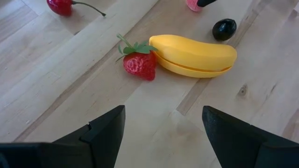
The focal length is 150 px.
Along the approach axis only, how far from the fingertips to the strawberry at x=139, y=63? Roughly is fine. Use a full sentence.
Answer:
Depth-wise, along the approach, the strawberry at x=139, y=63 lies in front of the fingers by 4 cm.
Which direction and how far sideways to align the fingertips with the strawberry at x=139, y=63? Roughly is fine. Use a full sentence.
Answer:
The side offset from the fingertips to the strawberry at x=139, y=63 works out to 2 cm to the left.
